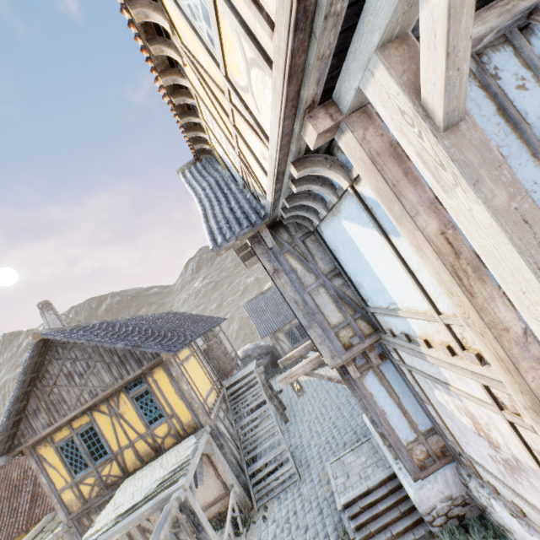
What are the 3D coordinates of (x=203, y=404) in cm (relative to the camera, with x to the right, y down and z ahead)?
(-251, 510, 1023)

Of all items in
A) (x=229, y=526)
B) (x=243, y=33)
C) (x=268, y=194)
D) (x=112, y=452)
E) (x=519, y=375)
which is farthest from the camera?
(x=112, y=452)

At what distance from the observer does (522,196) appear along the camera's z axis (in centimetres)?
152

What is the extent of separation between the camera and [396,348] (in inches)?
185

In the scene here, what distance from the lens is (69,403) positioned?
9492 mm

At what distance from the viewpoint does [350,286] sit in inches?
202

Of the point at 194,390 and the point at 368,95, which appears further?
the point at 194,390

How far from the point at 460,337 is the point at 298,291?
2.75 metres

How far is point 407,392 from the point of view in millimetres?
5582

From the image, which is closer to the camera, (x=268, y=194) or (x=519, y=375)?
(x=519, y=375)

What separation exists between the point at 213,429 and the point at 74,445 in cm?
492

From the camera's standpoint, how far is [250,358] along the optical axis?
74.4 feet

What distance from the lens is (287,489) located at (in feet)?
29.5

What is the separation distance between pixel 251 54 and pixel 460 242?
7.11 ft

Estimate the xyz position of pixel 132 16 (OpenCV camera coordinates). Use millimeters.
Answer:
(-1821, -3347, 3564)

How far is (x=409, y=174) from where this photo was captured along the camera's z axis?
84.7 inches

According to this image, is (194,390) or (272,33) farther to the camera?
(194,390)

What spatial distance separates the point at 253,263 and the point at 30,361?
8.13 meters

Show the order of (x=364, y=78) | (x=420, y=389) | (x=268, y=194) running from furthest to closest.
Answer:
(x=420, y=389), (x=268, y=194), (x=364, y=78)

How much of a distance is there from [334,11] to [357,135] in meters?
0.91

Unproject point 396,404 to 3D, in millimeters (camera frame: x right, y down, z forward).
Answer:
(2622, 2778, 5574)

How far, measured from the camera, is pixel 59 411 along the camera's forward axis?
9.45 m

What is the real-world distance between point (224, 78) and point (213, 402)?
11.4m
